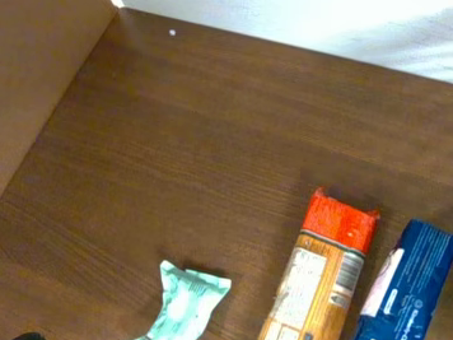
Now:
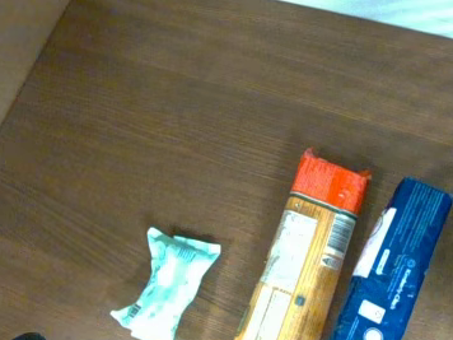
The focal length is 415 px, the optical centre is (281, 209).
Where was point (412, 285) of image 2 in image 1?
[420, 326]
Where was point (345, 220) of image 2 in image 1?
[353, 259]
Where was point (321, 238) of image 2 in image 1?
[330, 276]
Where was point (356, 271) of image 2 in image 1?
[364, 310]
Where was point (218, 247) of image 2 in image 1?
[228, 282]
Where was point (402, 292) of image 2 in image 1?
[410, 332]
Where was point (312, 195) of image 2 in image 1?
[322, 233]
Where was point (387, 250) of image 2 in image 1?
[395, 290]
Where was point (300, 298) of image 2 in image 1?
[308, 335]
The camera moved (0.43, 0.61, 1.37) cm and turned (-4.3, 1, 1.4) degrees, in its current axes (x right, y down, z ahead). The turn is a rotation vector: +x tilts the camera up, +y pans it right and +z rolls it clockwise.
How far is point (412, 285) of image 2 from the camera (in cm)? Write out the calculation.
Match in image 1: (420, 326)
Lens distortion: small
Corrected for the turn = (420, 326) rotated by (4.3, -1, -1.4) degrees = (412, 289)
Disparity in y = 289 - 285 = 4 px, too small to triangulate
Estimated depth ≈ 38.4 cm
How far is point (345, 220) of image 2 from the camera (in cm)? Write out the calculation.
Match in image 1: (353, 259)
Lens distortion: small
Corrected for the turn = (353, 259) rotated by (4.3, -1, -1.4) degrees = (346, 226)
Disparity in y = 226 - 220 = 6 px, too small to triangulate
Estimated depth ≈ 44.3 cm
